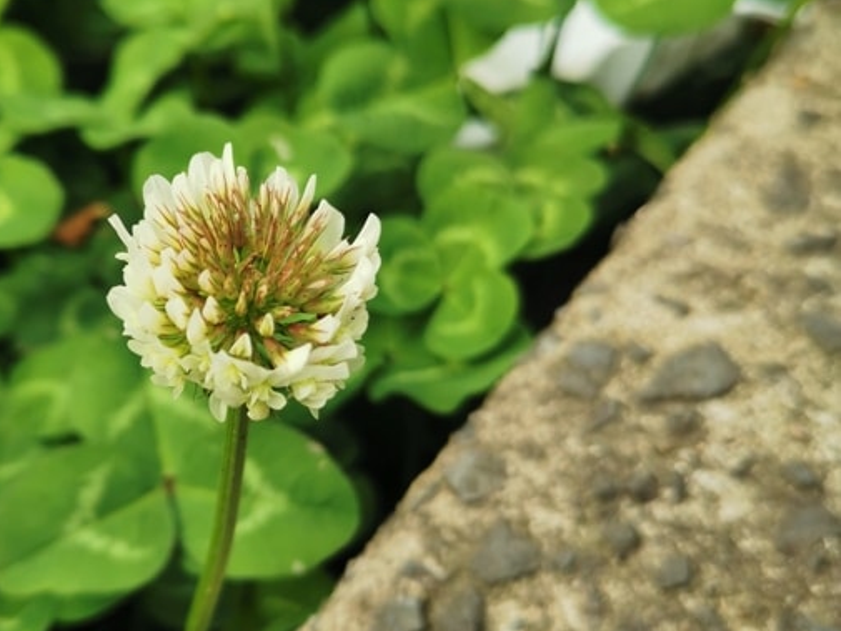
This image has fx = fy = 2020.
How far is the green flower stem at (x=213, y=568) away from the pebble in concrete at (x=693, y=375)?
Around 50 mm, point to point.
For a 10 mm opening, is the white clover flower narrow enough? True or false?
false
What's the camera depth reading for the green flower stem at (x=213, y=568)?
Its depth is about 176 mm.
Find the distance between the pebble in concrete at (x=693, y=375) and the camera.
About 190 mm.
How far is the white clover flower from where the picture was taken?
The white clover flower sits about 157 mm away.
